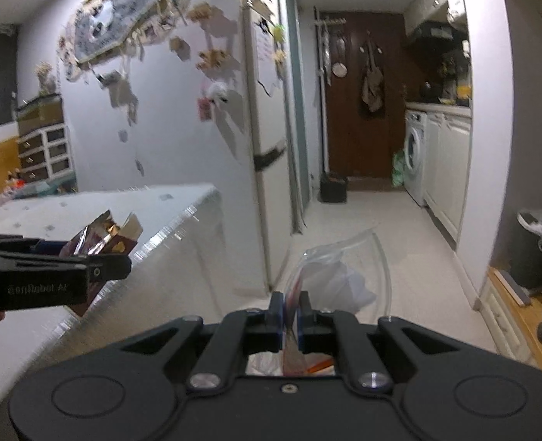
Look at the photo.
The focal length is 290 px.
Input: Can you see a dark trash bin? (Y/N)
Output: Y.
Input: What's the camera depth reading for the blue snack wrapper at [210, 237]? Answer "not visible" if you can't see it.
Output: not visible
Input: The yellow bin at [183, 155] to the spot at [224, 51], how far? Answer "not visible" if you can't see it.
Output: not visible
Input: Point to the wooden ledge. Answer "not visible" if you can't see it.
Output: [517, 310]
